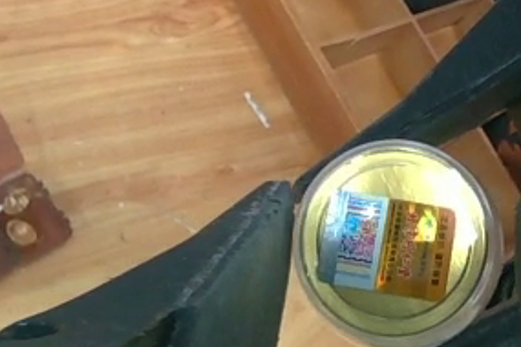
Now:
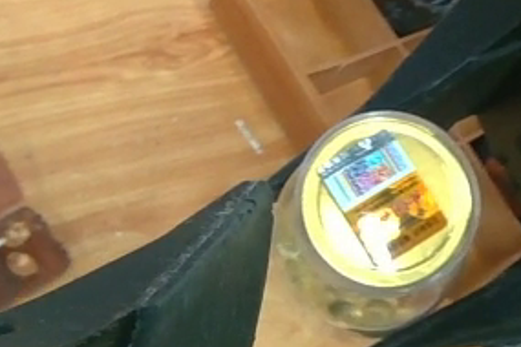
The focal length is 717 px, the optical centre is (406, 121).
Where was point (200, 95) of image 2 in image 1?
[207, 65]
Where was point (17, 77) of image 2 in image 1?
[19, 38]
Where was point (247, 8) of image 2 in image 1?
out of view
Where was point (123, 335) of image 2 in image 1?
on the gripper
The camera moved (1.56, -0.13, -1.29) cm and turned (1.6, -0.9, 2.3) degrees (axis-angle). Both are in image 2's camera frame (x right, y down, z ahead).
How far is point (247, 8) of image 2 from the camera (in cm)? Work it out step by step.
Same point in image 1: out of view, so can't triangulate
Depth by eye ≈ 45.6 cm
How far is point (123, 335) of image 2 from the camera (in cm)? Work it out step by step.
Same point in image 1: it moves with the camera, so can't triangulate
Depth by eye ≈ 7.8 cm
